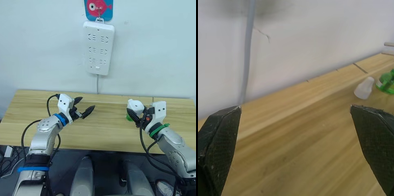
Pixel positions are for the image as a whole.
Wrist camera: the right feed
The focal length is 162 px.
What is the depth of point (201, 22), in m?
0.153
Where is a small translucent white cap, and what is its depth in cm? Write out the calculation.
Pixel: (364, 87)
Edge pixels: (358, 97), (372, 77)
Size in pixels = sqrt((372 - 358)^2 + (97 - 77)^2) = 24 px
Real size: about 4.4 cm
Distance from the camera = focal length * real size / size in pixels = 162 * 4.4 / 24 = 29.7 cm
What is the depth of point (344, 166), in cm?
19.7
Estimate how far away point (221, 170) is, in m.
0.069
